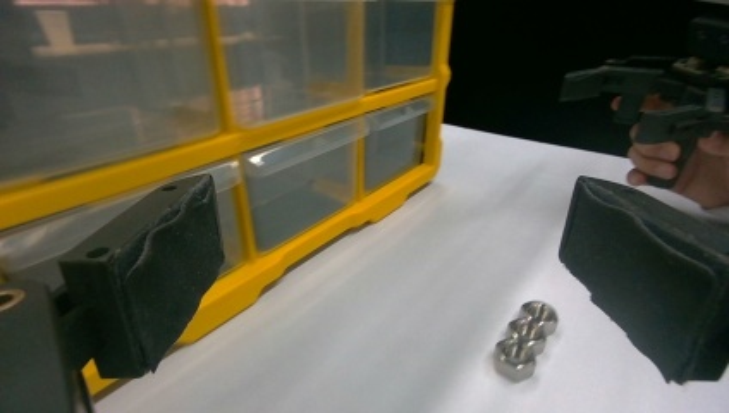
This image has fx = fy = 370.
Looking at the steel nut at pixel <514, 362>, how wide is it? A rough figure will do. Approximately 22 mm.
Please tell me the depth of the steel nut at pixel <514, 362> as seen from the camera. A rough figure will do. Approximately 211 mm.
